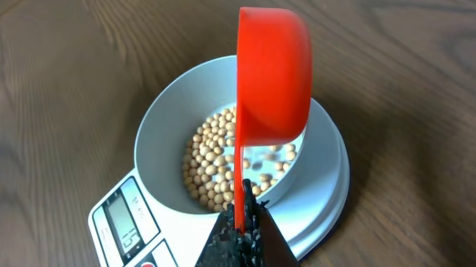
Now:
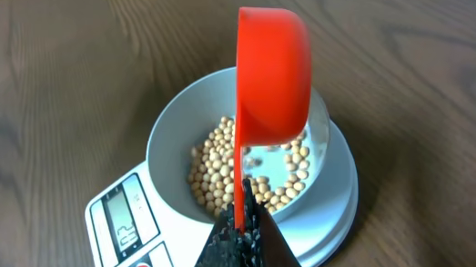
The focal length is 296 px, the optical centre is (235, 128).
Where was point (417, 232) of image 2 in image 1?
[411, 200]
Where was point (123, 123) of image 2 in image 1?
[117, 129]
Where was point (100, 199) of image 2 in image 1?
[101, 205]
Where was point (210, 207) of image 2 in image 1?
[204, 200]
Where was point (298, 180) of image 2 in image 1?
[285, 161]
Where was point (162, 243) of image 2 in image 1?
[163, 241]
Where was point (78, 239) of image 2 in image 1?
[85, 246]
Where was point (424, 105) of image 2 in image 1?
[409, 75]
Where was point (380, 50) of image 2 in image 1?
[362, 26]
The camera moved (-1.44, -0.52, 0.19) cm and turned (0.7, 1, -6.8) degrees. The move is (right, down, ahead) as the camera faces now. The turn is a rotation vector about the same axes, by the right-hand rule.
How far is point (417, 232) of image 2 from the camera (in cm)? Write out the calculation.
Same point in image 1: (411, 200)
Lens distortion: small
With the camera's turn undone = (411, 200) rotated by (-0.7, -1, 6.8) degrees = (395, 223)
Shift in x = 395 − 417 = -22 px
Pixels from centre = 395 − 235 = 160 px
Depth = (focal length × move right − pixels from centre × move ahead) / shift = (296 × (-1.44) − 160 × 0.19) / (-22) = (-426.24 − 30.4) / (-22) = -456.64 / (-22) = 20.8 cm
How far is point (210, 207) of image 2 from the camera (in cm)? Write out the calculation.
Same point in image 1: (204, 200)
Lens distortion: small
With the camera's turn undone = (204, 200) rotated by (-0.7, -1, 6.8) degrees = (190, 199)
Shift in x = 190 − 210 = -20 px
Pixels from centre = 190 − 235 = -45 px
Depth = (focal length × move right − pixels from centre × move ahead) / shift = (296 × (-1.44) − (-45) × 0.19) / (-20) = (-426.24 − (-8.55)) / (-20) = -417.69 / (-20) = 20.9 cm
